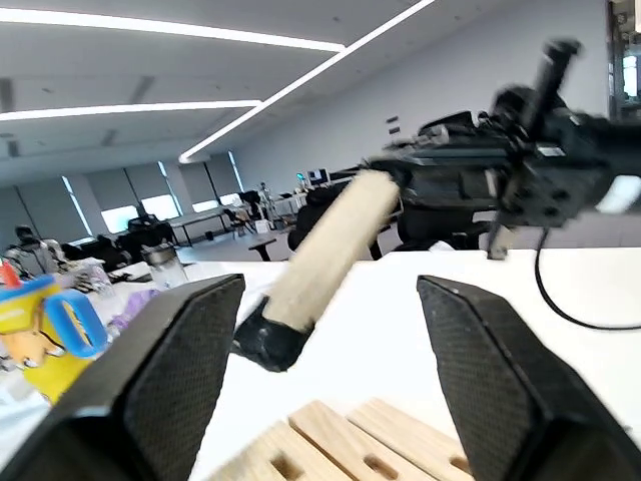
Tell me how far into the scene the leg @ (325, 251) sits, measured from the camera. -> Around 12.9 cm
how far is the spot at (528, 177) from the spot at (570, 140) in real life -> Around 2.4 cm
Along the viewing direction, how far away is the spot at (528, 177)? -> Around 14.1 cm
